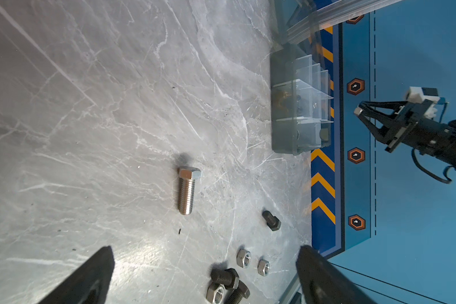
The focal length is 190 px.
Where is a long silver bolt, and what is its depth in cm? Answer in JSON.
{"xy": [189, 174], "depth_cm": 21.1}
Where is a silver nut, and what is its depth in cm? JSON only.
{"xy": [216, 289], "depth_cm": 26.2}
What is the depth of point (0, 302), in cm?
12.4
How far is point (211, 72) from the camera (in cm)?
26.8
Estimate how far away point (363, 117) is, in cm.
44.5
